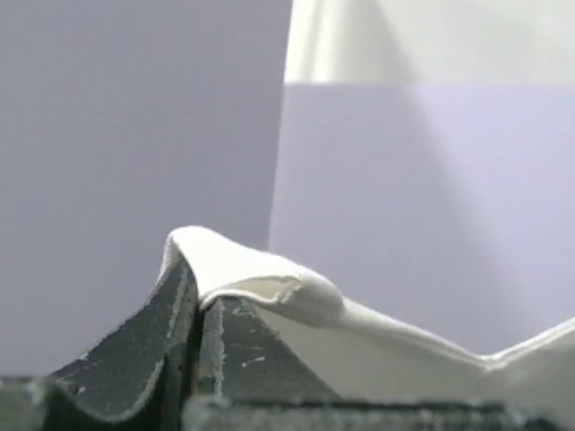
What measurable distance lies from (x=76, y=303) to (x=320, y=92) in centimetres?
52.2

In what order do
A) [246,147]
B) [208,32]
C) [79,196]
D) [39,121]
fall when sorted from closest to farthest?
[39,121] < [79,196] < [208,32] < [246,147]

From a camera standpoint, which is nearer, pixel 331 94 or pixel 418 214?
pixel 418 214

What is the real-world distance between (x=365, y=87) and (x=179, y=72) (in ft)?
1.017

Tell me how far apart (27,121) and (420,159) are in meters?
0.564

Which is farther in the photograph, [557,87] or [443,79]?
[443,79]

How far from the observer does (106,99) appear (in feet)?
2.707

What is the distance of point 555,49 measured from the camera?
0.928 metres

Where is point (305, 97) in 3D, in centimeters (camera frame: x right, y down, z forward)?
(2.8, -19.9, 110.5)

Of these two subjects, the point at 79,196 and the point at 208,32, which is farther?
the point at 208,32

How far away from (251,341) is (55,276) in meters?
0.793

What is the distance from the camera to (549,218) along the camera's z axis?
2.904ft

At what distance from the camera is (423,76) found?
103.3cm

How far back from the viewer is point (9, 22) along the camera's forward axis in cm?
69.3

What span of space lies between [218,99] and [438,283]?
1.401ft

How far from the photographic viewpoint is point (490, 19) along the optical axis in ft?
3.204

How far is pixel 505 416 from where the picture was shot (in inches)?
1.36

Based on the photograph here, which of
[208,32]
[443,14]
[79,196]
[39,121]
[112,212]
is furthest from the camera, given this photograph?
[443,14]

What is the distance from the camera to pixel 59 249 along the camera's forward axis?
0.824 m

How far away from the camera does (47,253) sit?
31.93 inches

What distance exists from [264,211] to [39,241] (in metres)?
0.460

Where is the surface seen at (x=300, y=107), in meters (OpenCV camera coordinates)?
(0.020, -0.183, 1.110)

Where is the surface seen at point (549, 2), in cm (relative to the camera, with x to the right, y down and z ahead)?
(36.5, -29.9, 93.2)
